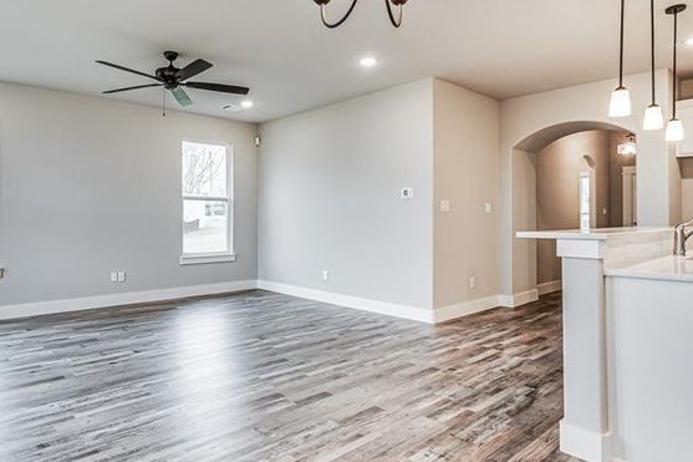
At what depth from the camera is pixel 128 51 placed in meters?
4.13

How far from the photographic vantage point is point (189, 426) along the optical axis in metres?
2.69

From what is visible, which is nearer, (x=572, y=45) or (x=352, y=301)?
(x=572, y=45)

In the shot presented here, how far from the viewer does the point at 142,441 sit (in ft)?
8.15

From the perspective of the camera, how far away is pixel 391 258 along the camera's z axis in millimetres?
5843

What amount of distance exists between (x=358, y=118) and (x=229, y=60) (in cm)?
212

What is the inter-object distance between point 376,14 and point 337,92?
2.32m

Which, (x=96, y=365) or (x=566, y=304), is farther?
(x=96, y=365)

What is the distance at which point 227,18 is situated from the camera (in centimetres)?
352

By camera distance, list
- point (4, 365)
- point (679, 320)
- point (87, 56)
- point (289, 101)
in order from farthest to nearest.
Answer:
point (289, 101) > point (87, 56) > point (4, 365) > point (679, 320)

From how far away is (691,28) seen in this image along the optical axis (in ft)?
13.8

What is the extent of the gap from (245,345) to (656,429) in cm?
301

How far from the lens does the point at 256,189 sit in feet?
25.0

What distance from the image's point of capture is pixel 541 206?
7331 mm

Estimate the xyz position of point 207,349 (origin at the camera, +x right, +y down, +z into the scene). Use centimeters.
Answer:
(-128, 105, 418)

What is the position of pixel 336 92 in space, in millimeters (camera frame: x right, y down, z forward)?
(-163, -1746, 5888)

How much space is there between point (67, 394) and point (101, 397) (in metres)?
0.26

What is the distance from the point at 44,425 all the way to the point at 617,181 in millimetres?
9982

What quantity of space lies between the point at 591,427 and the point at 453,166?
3574 mm

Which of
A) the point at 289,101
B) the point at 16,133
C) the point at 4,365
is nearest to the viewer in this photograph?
the point at 4,365

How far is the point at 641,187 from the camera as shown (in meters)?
5.53

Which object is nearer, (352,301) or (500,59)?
(500,59)

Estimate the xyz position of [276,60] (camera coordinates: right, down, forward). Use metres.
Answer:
(-0.72, -1.70, 4.56)
